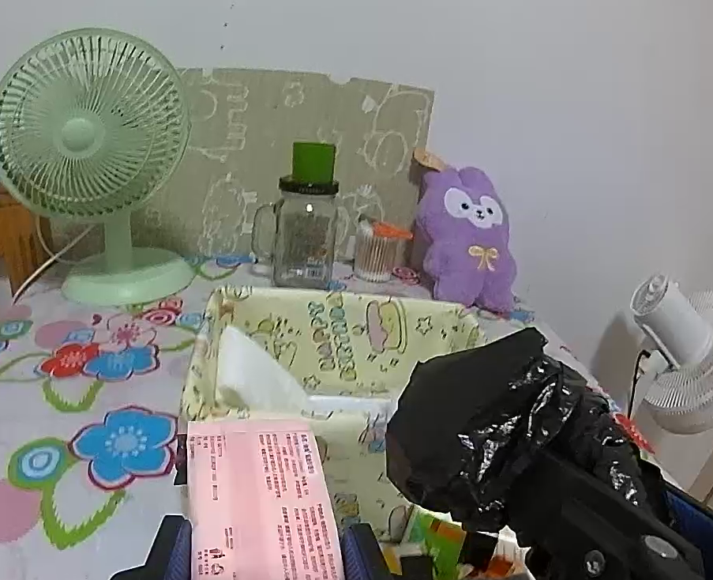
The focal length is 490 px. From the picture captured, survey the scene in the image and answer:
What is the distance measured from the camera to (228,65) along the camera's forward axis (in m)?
0.615

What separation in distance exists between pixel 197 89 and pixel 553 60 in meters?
0.545

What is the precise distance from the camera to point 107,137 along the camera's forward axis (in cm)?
41.3

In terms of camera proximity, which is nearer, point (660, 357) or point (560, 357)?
point (560, 357)

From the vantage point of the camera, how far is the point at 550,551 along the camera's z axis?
0.268ft

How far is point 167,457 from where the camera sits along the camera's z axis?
0.304 meters

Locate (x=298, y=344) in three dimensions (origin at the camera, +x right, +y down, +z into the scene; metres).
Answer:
(-0.044, 0.040, 0.360)

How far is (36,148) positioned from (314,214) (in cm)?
32.0

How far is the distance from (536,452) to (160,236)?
2.230ft

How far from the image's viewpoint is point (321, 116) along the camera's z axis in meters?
0.669

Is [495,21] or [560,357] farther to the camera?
[495,21]

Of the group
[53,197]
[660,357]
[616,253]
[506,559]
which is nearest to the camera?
[506,559]

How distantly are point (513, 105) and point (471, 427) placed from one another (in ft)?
2.362

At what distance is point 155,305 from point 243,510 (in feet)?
1.529

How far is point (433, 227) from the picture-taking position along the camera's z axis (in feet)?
2.177

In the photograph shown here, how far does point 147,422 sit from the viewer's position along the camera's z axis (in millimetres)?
336

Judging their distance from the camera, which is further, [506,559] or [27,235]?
[27,235]

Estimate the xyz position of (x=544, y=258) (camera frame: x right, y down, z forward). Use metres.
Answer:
(0.330, -0.068, 0.813)

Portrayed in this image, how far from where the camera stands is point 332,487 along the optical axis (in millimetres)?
232

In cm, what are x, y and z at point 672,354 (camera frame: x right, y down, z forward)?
(56.4, 7.2, 72.7)

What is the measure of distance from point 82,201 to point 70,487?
12.11 inches

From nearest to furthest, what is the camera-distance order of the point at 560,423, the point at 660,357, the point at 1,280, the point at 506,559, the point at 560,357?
the point at 560,423, the point at 506,559, the point at 560,357, the point at 1,280, the point at 660,357

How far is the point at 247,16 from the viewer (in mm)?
592
